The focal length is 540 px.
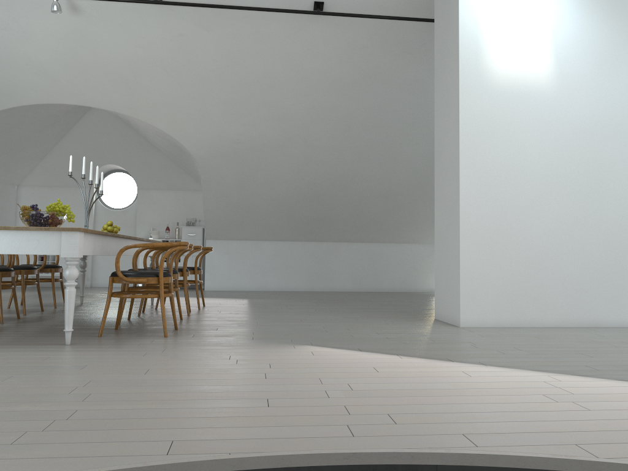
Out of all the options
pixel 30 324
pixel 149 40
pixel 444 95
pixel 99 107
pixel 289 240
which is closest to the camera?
pixel 30 324

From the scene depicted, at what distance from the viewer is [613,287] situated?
5.20 metres

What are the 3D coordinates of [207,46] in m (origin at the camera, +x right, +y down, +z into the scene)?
(-1.34, -2.17, 6.85)

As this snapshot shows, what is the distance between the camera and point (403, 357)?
11.2 feet

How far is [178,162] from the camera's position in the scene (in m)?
9.80

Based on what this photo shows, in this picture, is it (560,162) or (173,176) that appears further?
(173,176)

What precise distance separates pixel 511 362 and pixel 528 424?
1.32m

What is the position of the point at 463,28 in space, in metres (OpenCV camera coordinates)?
(1.43, -1.82, 5.20)

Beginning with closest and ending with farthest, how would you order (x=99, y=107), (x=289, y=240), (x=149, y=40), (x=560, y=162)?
(x=560, y=162), (x=149, y=40), (x=99, y=107), (x=289, y=240)

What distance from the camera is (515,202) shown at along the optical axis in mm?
5140

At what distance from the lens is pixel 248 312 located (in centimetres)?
604

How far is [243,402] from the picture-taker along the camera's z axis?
2309mm

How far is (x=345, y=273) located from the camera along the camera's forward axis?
33.0 feet

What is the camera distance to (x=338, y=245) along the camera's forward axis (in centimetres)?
1007

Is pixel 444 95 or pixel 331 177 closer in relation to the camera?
pixel 444 95

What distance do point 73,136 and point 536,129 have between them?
7.69 meters

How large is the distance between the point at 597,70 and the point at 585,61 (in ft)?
0.50

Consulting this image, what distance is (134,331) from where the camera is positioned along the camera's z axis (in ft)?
14.4

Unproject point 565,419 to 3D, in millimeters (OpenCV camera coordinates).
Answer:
(989, 785, 2135)

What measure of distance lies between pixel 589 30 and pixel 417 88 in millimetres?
2523

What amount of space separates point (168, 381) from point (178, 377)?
0.09 m

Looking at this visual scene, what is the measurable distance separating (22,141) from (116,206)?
37183mm
